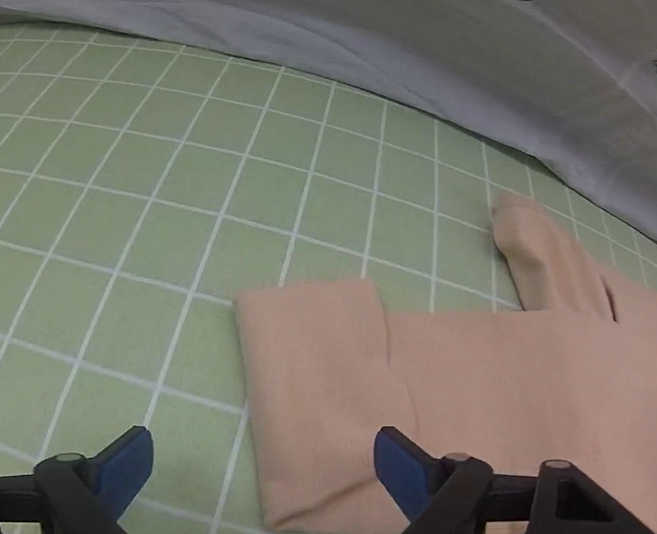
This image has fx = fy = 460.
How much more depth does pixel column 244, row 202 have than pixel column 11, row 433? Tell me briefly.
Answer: About 3.5 in.
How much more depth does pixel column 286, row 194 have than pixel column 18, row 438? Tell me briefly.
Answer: About 3.9 in.
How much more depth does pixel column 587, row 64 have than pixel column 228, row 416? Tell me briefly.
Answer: About 2.7 in.
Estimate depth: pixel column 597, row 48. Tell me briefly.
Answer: 9.1 in, roughly.
